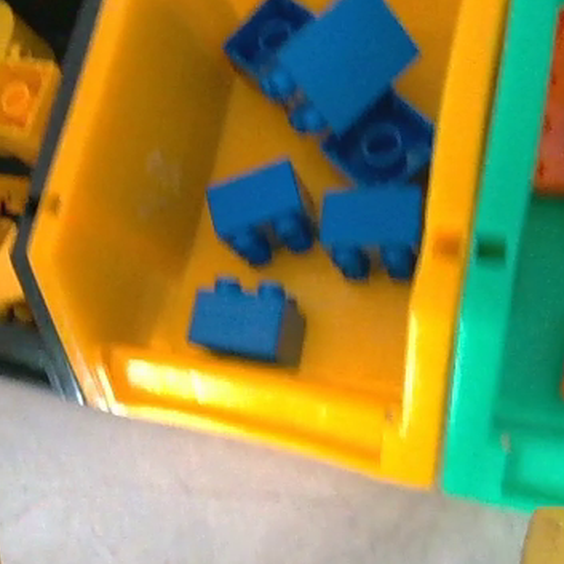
1. Relative to the small blue brick at x=258, y=325, tell me if the green plastic bin at x=523, y=448 is right or left in the image.
right
2. Taking the yellow bin at x=165, y=122 as the fixed target, in which direction, right or left, must the small blue brick at x=258, y=325 travel within the frame?
left
3. If the yellow bin at x=165, y=122 were slid to the small blue brick at x=258, y=325, which way would it move in the image, down or up?
down
4. On the screen, which way vertically is the green plastic bin at x=523, y=448 from the small blue brick at x=258, y=325? Up or down?
down
5. If the gripper moves 9 cm straight forward, do its fingertips undershoot the position level with the green plastic bin at x=523, y=448? (yes/no)
no
